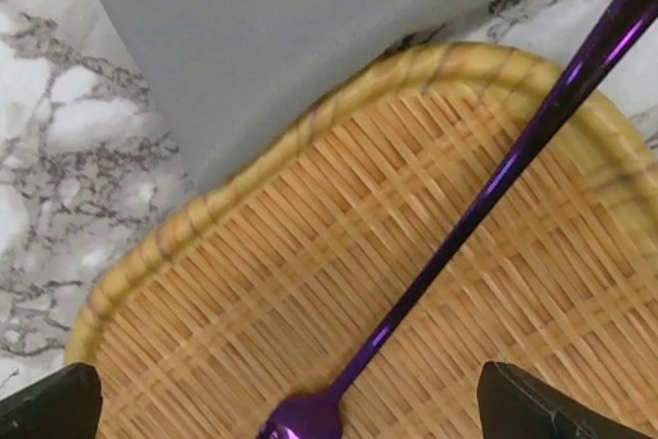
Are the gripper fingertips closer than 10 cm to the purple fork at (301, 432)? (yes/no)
yes
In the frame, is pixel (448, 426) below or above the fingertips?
below
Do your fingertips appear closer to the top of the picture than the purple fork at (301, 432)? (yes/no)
yes
